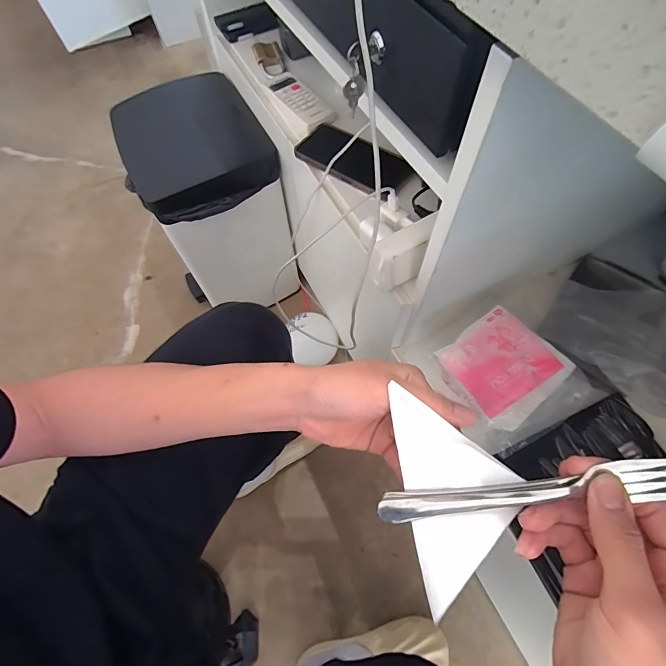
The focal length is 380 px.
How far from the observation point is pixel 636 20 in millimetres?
124

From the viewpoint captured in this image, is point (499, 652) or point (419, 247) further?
point (499, 652)

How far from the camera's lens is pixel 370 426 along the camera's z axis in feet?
0.986

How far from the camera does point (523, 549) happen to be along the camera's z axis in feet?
0.718

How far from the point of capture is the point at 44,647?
0.911 feet

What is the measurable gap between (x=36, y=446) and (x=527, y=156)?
0.474 meters

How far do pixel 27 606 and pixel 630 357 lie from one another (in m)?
0.684

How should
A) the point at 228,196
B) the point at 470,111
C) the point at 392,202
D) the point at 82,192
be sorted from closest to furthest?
1. the point at 470,111
2. the point at 392,202
3. the point at 228,196
4. the point at 82,192

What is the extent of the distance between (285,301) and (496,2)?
866 mm

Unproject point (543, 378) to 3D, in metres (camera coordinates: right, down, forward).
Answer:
(0.248, 0.053, 0.441)

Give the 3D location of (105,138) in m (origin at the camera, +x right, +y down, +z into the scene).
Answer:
(-0.779, -0.663, 1.282)

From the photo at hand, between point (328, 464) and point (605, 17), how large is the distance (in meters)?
0.818

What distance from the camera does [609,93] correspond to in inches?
5.54

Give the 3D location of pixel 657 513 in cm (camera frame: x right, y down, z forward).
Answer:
(18.2, 10.1, 21.0)

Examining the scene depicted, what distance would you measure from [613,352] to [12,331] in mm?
1266

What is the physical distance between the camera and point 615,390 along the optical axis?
50.3 centimetres

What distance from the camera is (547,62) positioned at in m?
0.157

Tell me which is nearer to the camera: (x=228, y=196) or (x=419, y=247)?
(x=419, y=247)

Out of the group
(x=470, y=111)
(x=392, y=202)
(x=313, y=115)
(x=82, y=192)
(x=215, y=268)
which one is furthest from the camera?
(x=82, y=192)

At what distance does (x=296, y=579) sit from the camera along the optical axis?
0.728 meters

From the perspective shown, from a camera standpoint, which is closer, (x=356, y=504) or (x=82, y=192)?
(x=356, y=504)

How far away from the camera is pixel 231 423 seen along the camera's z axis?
31.7 centimetres

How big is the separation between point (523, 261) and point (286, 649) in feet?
2.507
